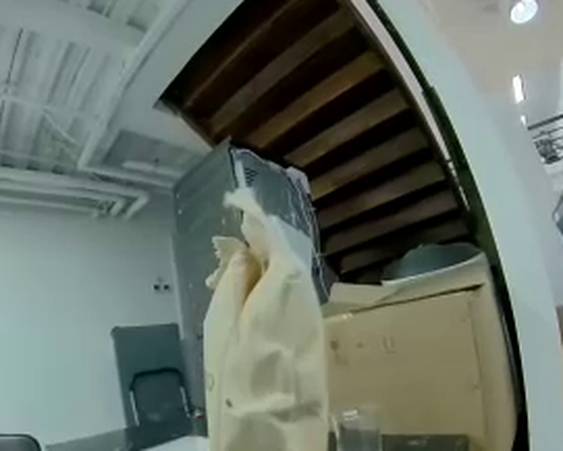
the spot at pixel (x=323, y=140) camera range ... 2.12 meters
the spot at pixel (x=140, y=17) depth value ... 1.60 meters
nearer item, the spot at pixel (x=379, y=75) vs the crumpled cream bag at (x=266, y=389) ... the crumpled cream bag at (x=266, y=389)
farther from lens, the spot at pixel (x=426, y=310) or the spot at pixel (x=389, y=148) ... the spot at pixel (x=389, y=148)
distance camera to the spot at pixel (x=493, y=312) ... 0.55 meters
